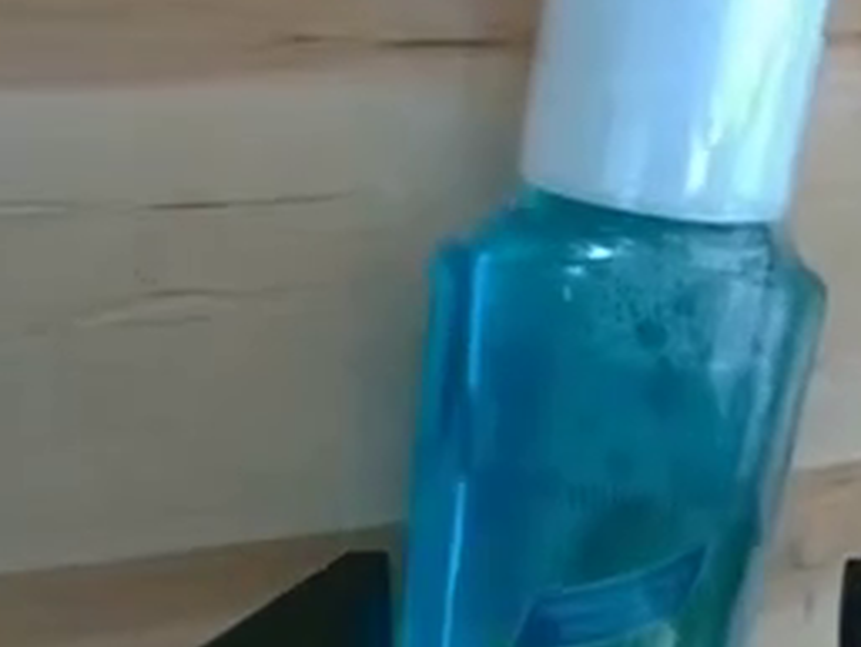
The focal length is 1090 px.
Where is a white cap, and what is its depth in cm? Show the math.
Pixel: (675, 78)
Edges: (537, 55), (808, 97)
Size in the image = sqrt((808 - 537)**2 + (97 - 55)**2) = 274 px
True size ~ 2.2 cm
Depth = focal length * true size / size in the image = 1090 * 2.2 / 274 = 8.8 cm
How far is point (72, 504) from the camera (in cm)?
10.1
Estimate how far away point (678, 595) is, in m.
0.092
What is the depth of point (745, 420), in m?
0.090
